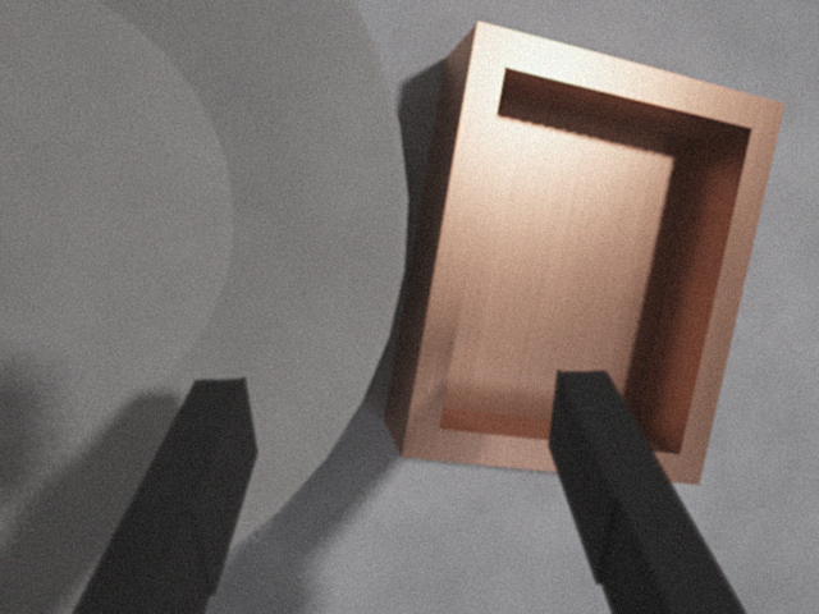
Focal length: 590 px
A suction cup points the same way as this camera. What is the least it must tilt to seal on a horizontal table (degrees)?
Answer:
14°
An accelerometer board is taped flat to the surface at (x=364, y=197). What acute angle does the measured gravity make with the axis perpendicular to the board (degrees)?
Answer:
25°
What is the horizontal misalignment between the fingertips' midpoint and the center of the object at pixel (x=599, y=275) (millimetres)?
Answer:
67mm
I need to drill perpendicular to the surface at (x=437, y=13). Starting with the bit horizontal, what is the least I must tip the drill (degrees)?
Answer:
90°
